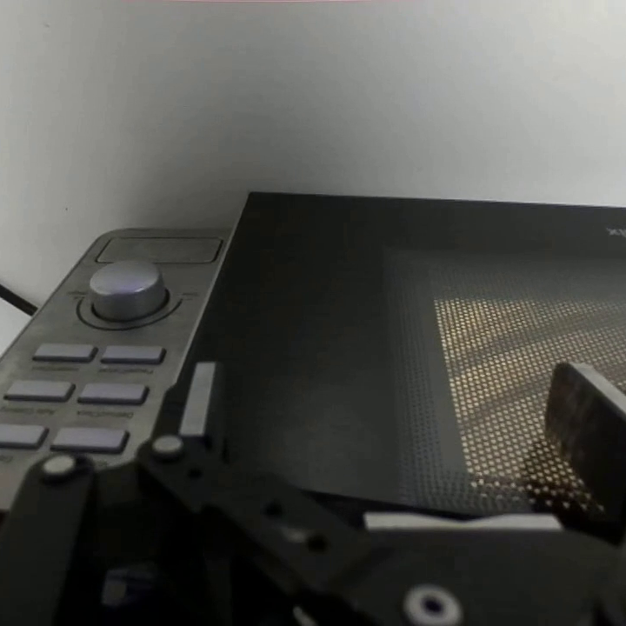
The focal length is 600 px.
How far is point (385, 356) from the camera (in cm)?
19.7
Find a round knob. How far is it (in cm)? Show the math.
Pixel: (124, 283)
Edges: (92, 297), (162, 283)
Apparent size = √((162 − 92)² + (297 − 283)²) = 71 px
Real size ≈ 2.9 cm
Distance from the camera = focal length × real size / apparent size = 600 × 2.9 / 71 = 24.5 cm
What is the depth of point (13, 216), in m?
0.341
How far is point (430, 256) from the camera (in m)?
0.249
